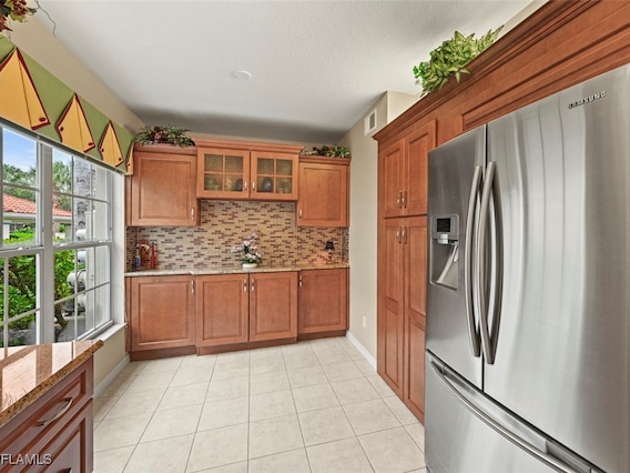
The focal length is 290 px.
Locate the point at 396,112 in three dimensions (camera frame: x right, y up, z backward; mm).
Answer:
(758, 1141, -2654)

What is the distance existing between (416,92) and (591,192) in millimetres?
2232

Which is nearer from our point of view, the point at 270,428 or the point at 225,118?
the point at 270,428

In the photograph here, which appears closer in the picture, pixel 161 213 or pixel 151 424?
pixel 151 424

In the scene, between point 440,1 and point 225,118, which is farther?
point 225,118

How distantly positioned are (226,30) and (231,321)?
8.64 ft

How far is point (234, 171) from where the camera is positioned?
3.41 meters

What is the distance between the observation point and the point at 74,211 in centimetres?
247

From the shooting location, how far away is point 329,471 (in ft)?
5.39

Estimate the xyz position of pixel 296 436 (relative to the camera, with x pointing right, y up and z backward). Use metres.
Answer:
(-0.11, -1.31, -1.93)

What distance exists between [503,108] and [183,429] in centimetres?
270

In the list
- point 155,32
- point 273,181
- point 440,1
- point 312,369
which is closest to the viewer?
point 440,1

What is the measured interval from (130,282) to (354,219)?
2472 millimetres

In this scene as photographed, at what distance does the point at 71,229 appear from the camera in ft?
7.94

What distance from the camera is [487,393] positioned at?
1120 millimetres

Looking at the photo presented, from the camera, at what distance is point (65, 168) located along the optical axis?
2.34 m

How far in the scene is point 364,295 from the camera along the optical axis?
3189 mm

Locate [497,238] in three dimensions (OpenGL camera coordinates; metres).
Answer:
(0.68, -0.01, -1.05)

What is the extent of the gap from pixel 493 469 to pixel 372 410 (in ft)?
3.98

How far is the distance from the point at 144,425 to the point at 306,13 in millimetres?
2867

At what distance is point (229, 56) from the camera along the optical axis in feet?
7.11

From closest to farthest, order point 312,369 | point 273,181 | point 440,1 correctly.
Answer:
point 440,1 < point 312,369 < point 273,181

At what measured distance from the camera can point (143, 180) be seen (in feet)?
10.5
